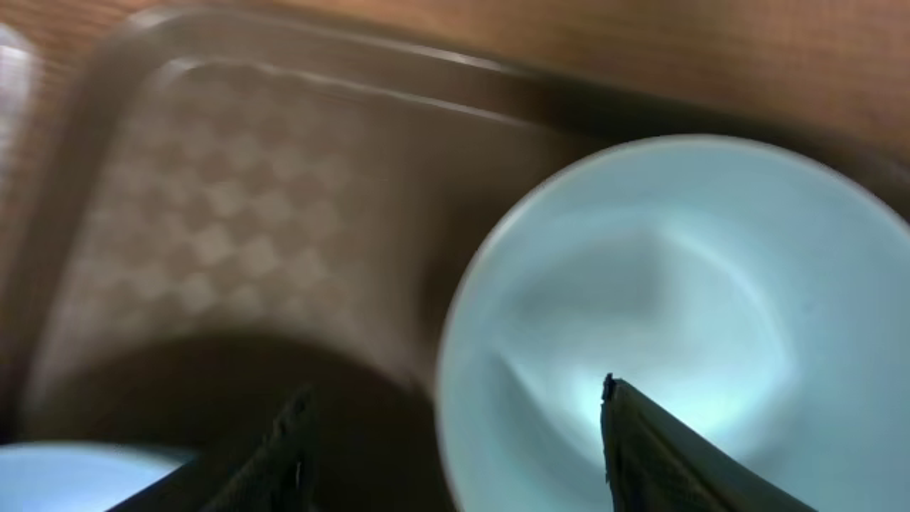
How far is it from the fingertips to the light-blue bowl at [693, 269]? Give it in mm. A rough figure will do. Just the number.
105

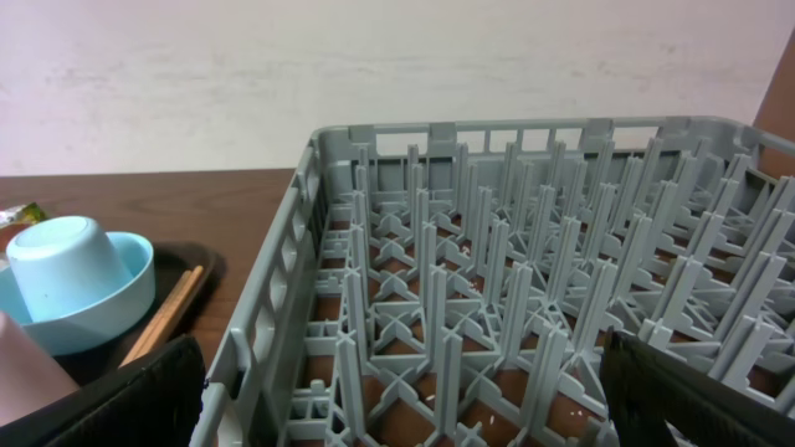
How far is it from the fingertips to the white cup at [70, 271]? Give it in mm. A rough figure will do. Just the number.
302

